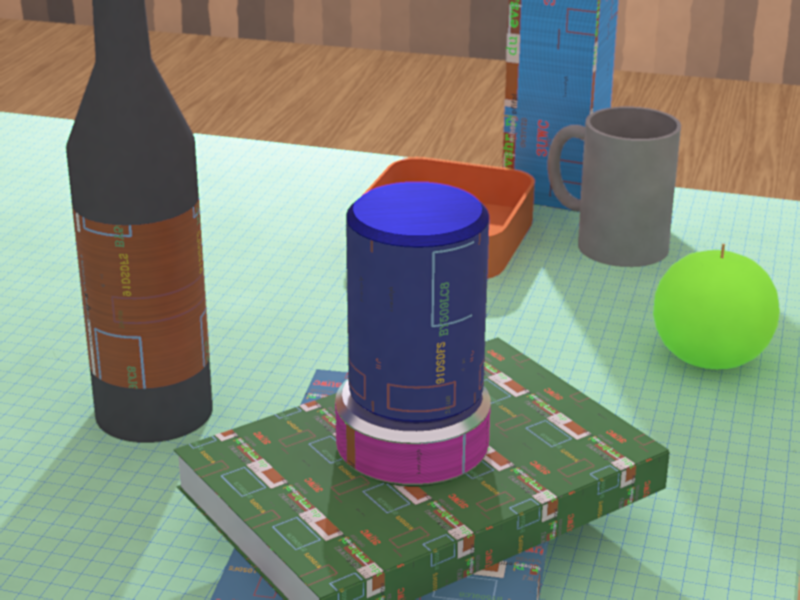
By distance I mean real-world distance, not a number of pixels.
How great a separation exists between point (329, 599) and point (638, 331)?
1.369 ft

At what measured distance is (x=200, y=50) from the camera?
3.549 meters

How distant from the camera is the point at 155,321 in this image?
2.914ft

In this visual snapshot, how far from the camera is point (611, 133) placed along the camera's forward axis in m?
1.166

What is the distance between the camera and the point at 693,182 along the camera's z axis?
2.851 meters

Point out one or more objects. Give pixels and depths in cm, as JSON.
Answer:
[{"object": "mug", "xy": [622, 184], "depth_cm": 111.5}]

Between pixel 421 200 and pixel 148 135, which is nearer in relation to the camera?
pixel 421 200

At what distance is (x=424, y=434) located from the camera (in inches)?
30.51

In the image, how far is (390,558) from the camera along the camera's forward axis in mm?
737

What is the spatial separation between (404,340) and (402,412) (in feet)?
0.142

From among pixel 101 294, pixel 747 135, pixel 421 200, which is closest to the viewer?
pixel 421 200

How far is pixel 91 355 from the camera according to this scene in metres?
0.917

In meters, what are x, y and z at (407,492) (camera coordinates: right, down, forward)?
(0.004, 0.102, 0.787)

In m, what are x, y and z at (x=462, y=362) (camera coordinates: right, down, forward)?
(0.032, 0.032, 0.769)

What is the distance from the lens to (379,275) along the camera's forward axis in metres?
0.742

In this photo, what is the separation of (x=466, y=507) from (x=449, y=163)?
51.5 cm

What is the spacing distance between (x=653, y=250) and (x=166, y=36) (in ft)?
8.808

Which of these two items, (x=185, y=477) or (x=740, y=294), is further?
(x=740, y=294)
